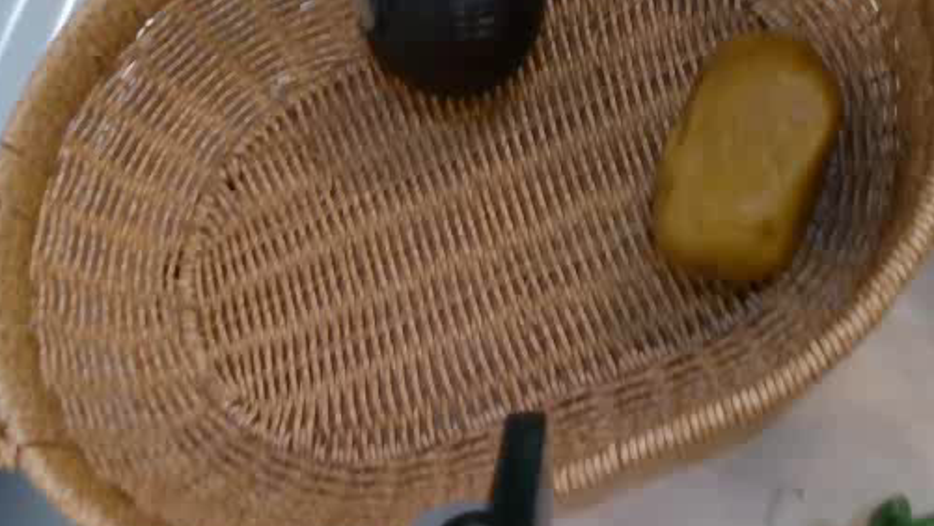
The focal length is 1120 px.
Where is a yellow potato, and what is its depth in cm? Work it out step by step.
Position in the image: (752, 138)
Edge pixels: (707, 274), (786, 37)
Size in the image = √((786 - 707)² + (274 - 37)²) = 250 px
Physical size ≈ 8.7 cm
Depth = focal length × physical size / size in the image = 1120 × 8.7 / 250 = 39.0 cm
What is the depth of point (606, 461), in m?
0.345
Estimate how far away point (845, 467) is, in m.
0.409
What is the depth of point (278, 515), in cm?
39.9
